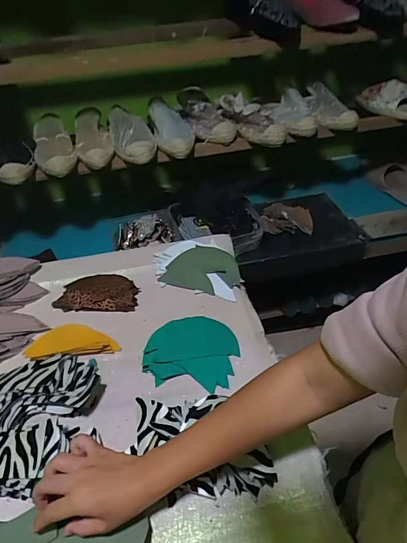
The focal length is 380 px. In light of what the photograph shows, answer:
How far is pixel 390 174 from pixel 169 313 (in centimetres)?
84.5

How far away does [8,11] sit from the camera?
0.89 m

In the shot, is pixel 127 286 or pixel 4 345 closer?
pixel 4 345

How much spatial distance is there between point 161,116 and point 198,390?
0.56m

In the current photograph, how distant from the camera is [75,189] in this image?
1096mm

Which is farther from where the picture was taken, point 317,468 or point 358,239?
point 358,239

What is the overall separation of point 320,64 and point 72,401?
2.992 feet

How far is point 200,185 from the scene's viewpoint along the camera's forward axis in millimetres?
1154

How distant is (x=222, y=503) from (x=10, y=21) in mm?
1135

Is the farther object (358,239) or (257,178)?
(257,178)

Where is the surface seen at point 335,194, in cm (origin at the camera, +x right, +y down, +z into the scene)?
(37.8, -22.0, 109.1)

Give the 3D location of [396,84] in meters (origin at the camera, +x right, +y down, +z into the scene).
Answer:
(0.436, -0.424, 0.864)

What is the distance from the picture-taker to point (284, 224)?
95.3cm

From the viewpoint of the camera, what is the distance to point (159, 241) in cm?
90.4

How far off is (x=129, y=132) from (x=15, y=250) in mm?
452

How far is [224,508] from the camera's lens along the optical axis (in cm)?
44.4

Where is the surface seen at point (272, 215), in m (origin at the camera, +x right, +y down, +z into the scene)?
(0.176, -0.142, 0.976)

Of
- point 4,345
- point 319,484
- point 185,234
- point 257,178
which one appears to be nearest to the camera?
point 319,484

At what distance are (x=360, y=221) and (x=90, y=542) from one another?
2.931 feet

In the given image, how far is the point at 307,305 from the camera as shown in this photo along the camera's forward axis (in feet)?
4.12

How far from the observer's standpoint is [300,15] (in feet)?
2.10

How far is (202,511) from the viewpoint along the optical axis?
0.44 m

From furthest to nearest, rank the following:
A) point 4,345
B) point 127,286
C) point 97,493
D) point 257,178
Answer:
point 257,178
point 127,286
point 4,345
point 97,493
